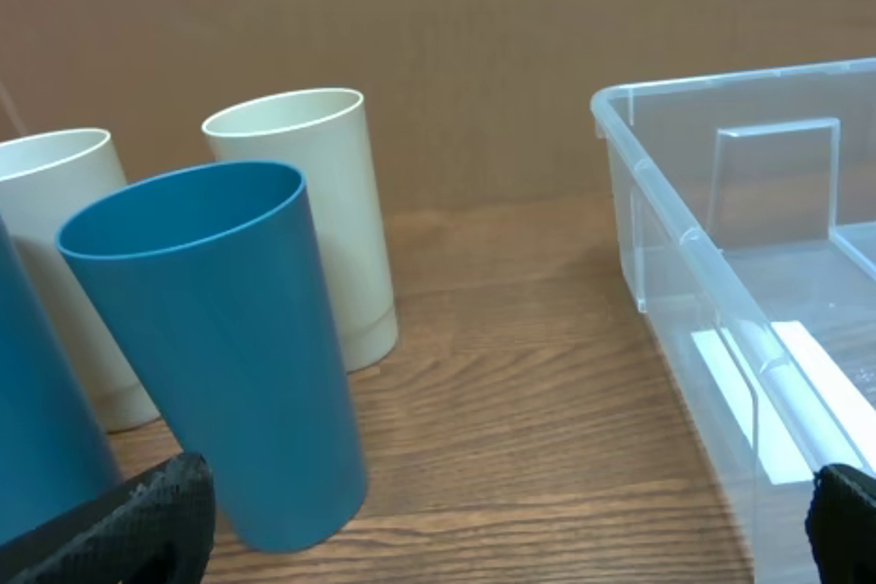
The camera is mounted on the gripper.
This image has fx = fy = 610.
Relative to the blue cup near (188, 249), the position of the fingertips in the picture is lower.
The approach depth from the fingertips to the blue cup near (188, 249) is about 11.1 centimetres.
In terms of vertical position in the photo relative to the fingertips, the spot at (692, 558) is further down.
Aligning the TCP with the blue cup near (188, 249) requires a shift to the left.
